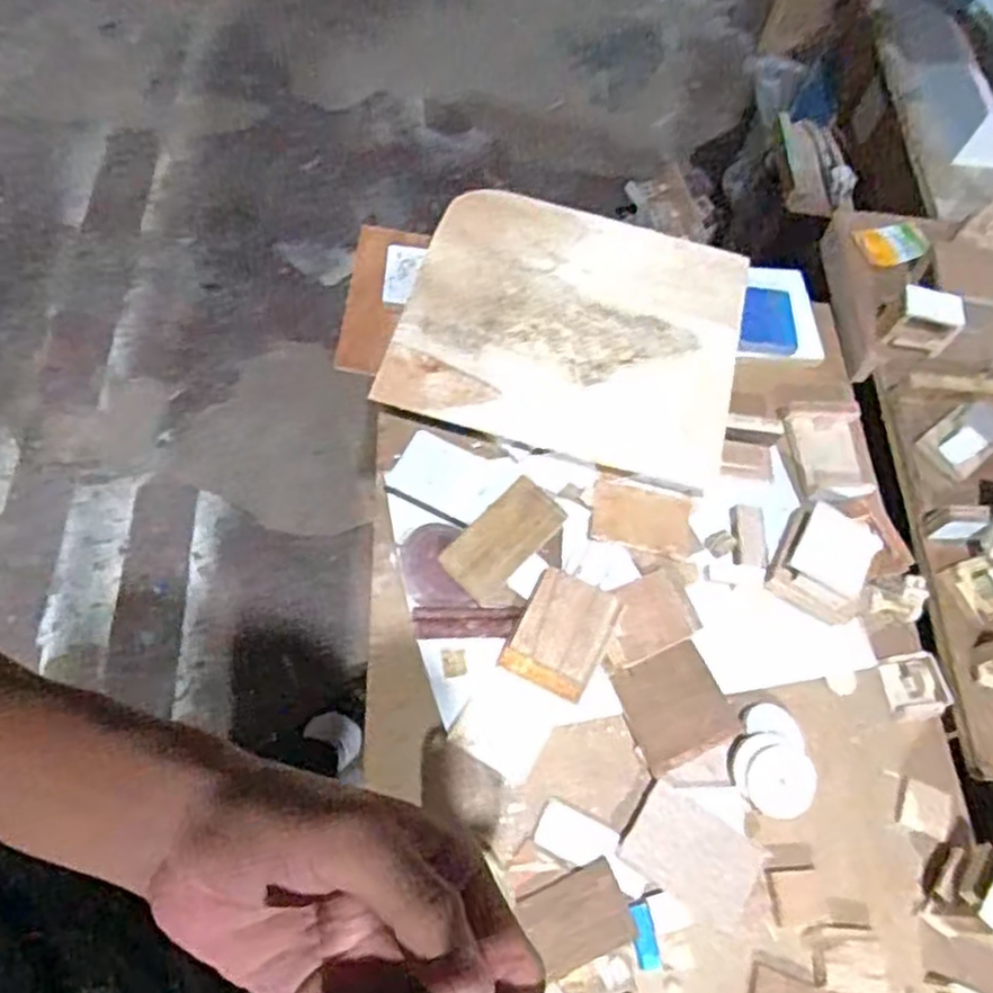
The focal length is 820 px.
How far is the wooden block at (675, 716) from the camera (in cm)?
71.3
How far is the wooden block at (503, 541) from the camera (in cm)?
73.8
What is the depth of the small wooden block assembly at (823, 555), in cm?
77.0
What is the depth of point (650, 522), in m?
0.78
